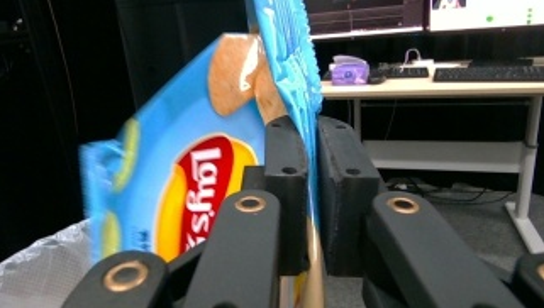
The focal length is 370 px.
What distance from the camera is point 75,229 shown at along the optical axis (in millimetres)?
311

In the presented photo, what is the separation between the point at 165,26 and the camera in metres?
1.42

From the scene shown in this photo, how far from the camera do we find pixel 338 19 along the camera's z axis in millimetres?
1670

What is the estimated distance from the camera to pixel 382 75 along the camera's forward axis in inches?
58.98

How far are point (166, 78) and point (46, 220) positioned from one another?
2.465 feet

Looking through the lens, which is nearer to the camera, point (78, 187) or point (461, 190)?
point (78, 187)

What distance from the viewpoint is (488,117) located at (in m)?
1.72

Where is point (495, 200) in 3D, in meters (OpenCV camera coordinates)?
(1.183, 0.245, 1.937)

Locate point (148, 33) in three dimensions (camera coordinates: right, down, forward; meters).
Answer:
(-0.496, -0.487, 1.454)

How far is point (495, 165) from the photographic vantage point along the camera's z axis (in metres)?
1.72

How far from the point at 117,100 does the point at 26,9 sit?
484 millimetres

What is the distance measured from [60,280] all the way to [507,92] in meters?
1.36

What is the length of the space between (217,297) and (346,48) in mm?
1861

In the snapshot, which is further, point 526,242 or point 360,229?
point 526,242

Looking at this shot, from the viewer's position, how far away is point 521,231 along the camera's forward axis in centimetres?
163.2

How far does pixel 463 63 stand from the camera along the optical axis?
61.31 inches

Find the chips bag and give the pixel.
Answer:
(197,161)

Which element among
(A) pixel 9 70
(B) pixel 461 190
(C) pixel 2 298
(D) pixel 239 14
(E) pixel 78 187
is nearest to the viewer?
(C) pixel 2 298
